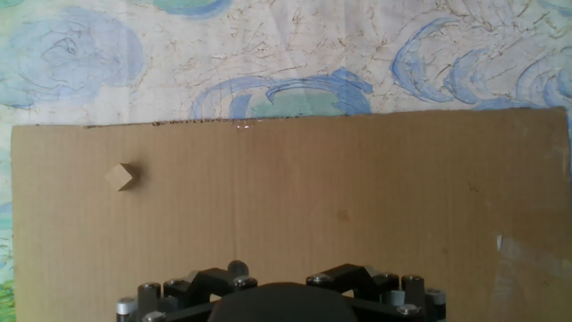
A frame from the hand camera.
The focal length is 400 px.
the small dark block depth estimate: small dark block not visible
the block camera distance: 39.5 centimetres
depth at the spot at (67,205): 41.5 centimetres
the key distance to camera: not visible
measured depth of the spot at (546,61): 42.8 centimetres
